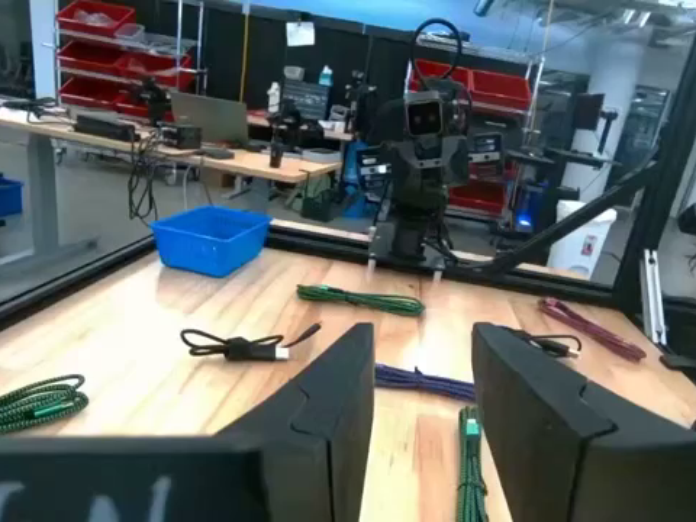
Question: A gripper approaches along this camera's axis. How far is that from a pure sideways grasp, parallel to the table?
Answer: ~20 degrees

